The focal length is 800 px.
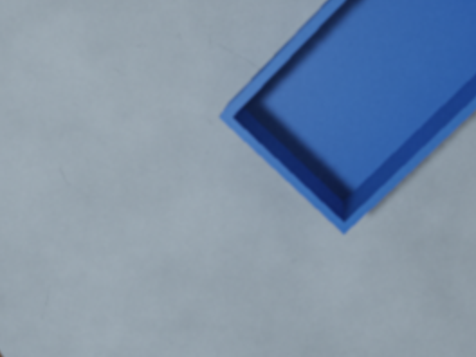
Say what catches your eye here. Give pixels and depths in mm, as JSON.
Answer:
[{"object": "tray", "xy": [382, 73], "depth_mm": 402}]

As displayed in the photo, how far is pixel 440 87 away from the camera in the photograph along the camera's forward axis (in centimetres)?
40.1

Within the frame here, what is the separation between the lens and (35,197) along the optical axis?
44.3 centimetres

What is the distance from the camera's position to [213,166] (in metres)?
0.428

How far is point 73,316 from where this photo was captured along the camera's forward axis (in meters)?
0.460

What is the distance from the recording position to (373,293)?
43.8cm

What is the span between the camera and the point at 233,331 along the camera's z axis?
0.452m
